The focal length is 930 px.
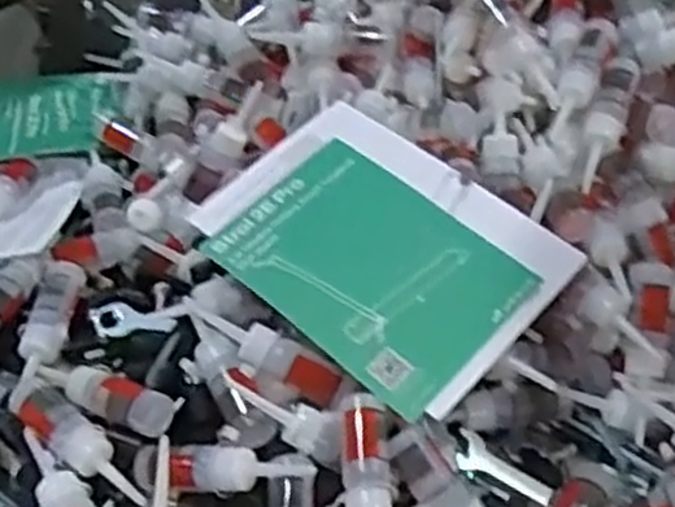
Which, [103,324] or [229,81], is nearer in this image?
[103,324]

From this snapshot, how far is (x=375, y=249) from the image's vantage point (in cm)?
58.0

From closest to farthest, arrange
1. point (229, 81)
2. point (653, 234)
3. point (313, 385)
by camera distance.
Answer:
point (313, 385)
point (653, 234)
point (229, 81)

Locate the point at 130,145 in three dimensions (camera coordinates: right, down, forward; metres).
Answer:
(-0.172, -0.090, 0.789)

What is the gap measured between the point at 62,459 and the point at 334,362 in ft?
0.532

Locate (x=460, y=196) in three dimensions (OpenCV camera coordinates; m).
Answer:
(0.079, -0.036, 0.598)

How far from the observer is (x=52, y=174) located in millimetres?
787

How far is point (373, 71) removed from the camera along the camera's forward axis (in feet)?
2.348

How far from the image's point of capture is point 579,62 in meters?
0.651

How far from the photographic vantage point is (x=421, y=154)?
2.028 ft

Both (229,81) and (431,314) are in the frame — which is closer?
(431,314)

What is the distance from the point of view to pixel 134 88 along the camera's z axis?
32.49 inches

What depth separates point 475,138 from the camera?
2.091 ft

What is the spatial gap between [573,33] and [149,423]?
406 millimetres

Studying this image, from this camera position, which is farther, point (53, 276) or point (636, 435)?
point (53, 276)

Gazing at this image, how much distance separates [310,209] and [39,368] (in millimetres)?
201

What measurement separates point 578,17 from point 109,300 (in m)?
0.393

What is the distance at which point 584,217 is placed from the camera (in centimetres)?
60.3

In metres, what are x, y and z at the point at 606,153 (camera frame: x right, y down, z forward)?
(0.184, -0.068, 0.631)

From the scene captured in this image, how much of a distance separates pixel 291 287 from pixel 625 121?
0.261 meters

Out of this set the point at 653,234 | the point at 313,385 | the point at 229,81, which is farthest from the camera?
the point at 229,81

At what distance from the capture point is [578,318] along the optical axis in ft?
1.897

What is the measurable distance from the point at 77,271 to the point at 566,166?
0.341 meters
